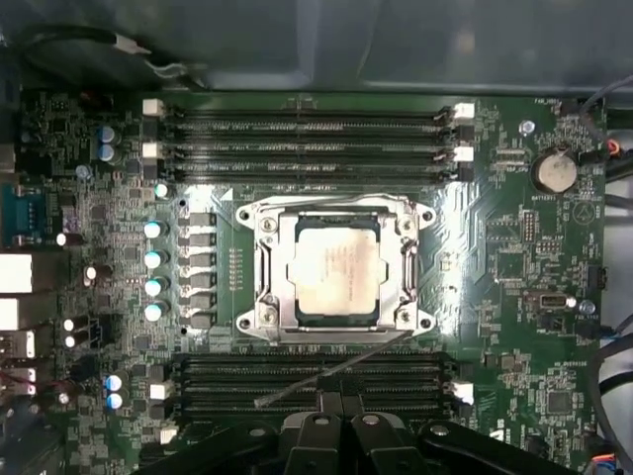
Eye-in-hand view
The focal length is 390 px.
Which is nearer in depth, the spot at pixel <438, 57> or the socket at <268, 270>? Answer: The spot at pixel <438, 57> is closer to the camera.
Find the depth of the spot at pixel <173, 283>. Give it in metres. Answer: Roughly 0.205 metres from the viewpoint.
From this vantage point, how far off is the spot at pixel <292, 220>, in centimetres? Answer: Close to 19.8 centimetres.
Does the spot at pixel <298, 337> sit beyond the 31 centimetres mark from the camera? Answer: Nope
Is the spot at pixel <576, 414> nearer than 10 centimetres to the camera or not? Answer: Nope
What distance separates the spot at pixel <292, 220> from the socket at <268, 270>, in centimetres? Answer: Close to 2.9 centimetres.
